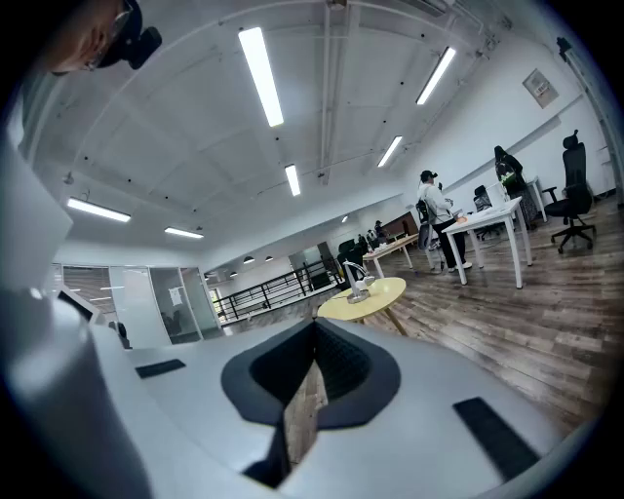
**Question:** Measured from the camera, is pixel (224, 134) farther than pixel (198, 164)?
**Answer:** no

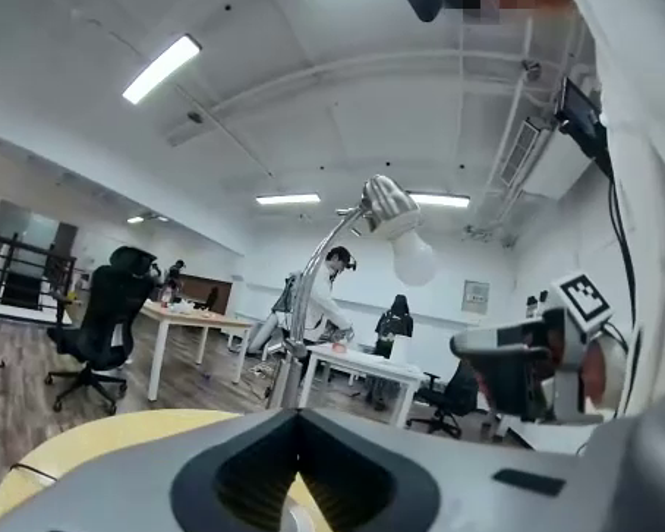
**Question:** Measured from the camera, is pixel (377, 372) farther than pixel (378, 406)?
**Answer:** no

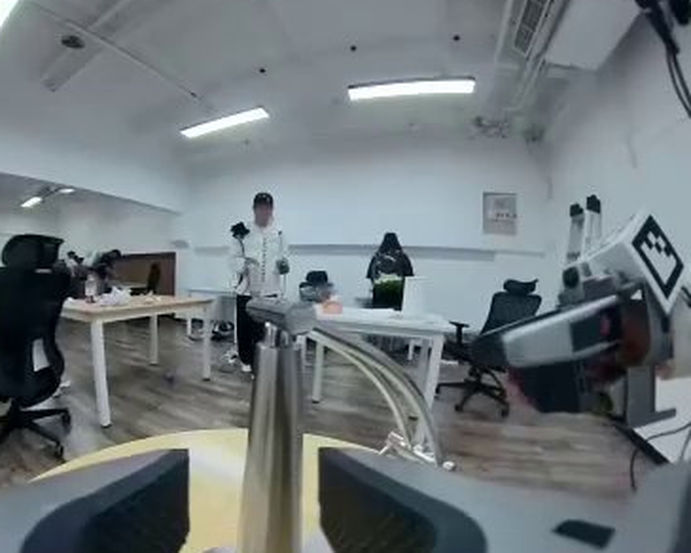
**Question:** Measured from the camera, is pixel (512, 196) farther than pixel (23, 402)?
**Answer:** yes

